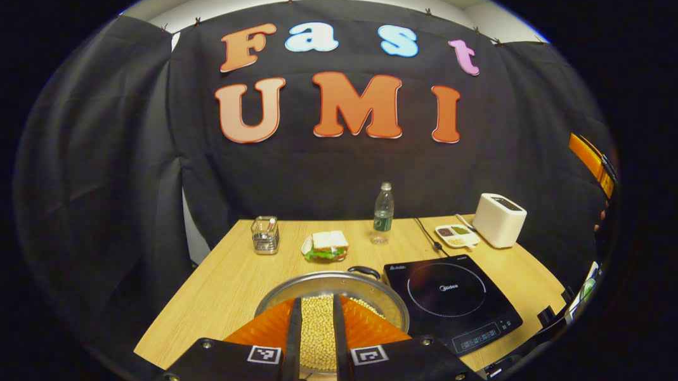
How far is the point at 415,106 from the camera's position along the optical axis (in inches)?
27.63

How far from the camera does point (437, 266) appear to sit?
404mm

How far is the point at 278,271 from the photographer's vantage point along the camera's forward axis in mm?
469

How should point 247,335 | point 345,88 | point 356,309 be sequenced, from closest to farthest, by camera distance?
1. point 247,335
2. point 356,309
3. point 345,88

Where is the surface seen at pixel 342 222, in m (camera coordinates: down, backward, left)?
(0.147, -0.804, -0.017)

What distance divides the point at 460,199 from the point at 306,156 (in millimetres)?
753

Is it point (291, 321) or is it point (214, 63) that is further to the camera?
point (214, 63)

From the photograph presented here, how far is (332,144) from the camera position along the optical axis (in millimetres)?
772

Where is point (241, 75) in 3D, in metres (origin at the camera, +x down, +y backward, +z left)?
(-0.541, -0.626, 0.369)

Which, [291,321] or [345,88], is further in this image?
[345,88]

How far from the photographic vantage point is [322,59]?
62.2 cm

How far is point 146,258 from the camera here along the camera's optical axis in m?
0.52

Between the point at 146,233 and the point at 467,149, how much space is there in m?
1.45

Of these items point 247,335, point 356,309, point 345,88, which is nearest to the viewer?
point 247,335

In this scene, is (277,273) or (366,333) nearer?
(366,333)

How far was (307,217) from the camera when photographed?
90.1 centimetres

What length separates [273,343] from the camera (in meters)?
0.07

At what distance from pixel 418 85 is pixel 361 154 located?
40.8 cm

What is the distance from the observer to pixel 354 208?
0.89 metres

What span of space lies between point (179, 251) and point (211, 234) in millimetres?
209

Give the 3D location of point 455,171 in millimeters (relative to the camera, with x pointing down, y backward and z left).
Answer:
(-101, -806, -530)

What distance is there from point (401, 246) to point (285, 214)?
21.43 inches

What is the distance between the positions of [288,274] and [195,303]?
10.02 inches
